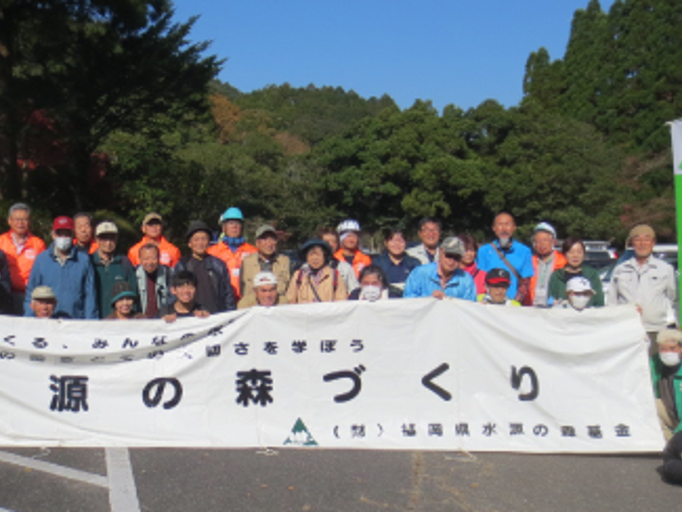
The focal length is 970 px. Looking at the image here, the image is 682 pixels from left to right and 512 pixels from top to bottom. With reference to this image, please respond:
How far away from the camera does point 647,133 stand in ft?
141

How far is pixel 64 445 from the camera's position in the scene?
6.33 meters

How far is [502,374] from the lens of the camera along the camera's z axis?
22.1ft

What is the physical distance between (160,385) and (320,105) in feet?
240

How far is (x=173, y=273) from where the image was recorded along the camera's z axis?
24.5 feet

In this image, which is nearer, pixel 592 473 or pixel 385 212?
pixel 592 473

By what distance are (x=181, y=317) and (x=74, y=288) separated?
1.12m

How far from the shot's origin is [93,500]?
5.29m

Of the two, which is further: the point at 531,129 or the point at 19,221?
the point at 531,129

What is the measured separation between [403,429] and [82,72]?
49.7 ft

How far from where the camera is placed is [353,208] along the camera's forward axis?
39554mm

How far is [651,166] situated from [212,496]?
119 feet

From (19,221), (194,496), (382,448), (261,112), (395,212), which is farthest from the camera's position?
(261,112)

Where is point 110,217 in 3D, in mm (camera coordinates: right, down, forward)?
(-4571, -772, 18951)

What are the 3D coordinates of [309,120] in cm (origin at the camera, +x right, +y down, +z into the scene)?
(-209, -888, 6398)

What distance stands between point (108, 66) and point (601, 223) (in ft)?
76.4

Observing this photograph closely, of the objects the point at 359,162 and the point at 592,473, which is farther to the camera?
the point at 359,162

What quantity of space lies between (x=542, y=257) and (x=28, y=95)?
13.1 metres

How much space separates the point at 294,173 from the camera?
4130cm

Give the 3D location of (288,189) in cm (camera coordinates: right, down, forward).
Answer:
(-213, -267, 3924)

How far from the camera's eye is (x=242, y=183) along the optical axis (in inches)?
1337

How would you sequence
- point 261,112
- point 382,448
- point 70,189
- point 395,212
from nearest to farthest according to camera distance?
point 382,448 → point 70,189 → point 395,212 → point 261,112

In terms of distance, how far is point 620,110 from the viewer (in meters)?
46.1
